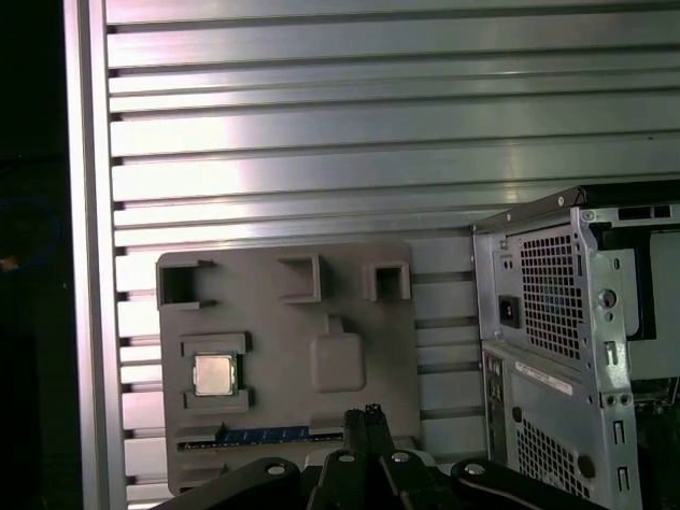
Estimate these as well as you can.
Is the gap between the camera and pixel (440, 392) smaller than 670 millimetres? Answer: yes
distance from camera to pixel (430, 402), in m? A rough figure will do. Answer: 0.37 metres
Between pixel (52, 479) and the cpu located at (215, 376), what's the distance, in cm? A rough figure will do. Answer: 120 centimetres
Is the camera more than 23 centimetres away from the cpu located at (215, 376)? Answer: yes
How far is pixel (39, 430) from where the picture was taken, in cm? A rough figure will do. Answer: 118 centimetres
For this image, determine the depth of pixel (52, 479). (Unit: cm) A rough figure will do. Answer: 117 centimetres
